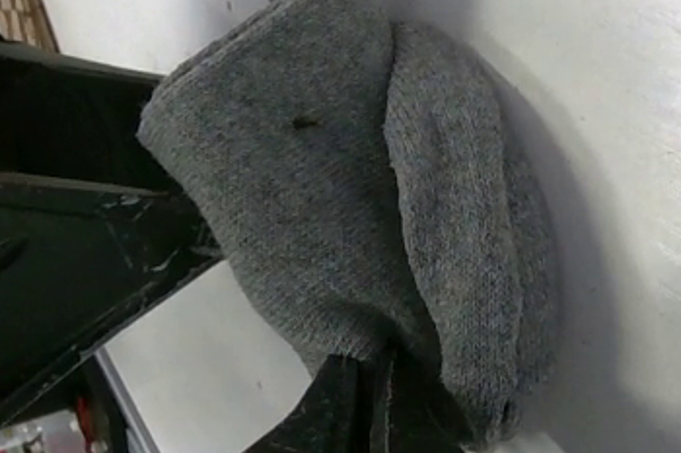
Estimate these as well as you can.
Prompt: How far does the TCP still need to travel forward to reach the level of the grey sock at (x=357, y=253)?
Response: Around 9mm forward.

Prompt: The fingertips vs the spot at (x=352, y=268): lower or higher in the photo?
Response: In the photo, the fingertips appear lower than the spot at (x=352, y=268).

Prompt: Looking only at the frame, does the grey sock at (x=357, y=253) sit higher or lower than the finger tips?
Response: The grey sock at (x=357, y=253) is higher in the frame.

